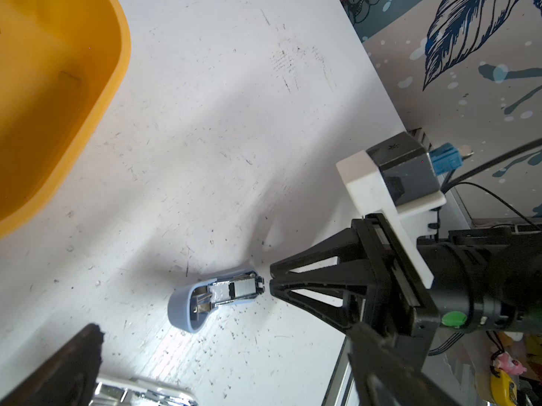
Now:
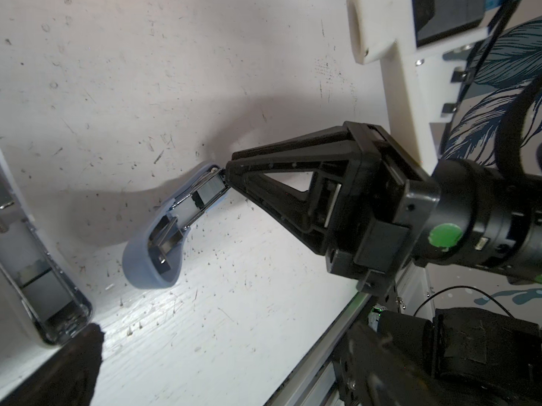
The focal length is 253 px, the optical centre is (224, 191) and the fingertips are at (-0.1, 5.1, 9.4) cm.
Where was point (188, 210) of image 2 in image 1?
[223, 293]
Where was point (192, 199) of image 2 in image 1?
[228, 287]
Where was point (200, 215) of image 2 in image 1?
[232, 302]
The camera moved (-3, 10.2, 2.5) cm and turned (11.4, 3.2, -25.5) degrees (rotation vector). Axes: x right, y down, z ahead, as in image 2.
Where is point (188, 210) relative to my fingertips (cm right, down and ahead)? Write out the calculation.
In image 1: (223, 293)
Lens distortion: small
Without the rotation = (223, 293) rotated by (-11.4, -3.2, 25.5) degrees = (148, 341)
Parallax in y = 341 − 210 = 131 px
Pixels from centre = 341 − 191 = 150 px
Depth = (focal length × move down − pixels from centre × move ahead) ÷ parallax = (253 × 10.2 − 150 × 2.5) ÷ 131 = (2580.6 − 375) ÷ 131 = 2205.6 ÷ 131 = 16.8 cm
Right of the camera = (x − centre x) × depth ÷ focal length = (188 − 224) × 16.8 ÷ 253 = -2.4 cm
Down from the camera = (y − centre y) × depth ÷ focal length = (210 − 191) × 16.8 ÷ 253 = 1.3 cm
From the fingertips = (right, down, depth) − fingertips = (-2.4, 1.3, 16.8) − (-0.1, 5.1, 9.4) = (-2.3, -3.8, 7.4) cm
Would the fingertips close on that exact spot? no
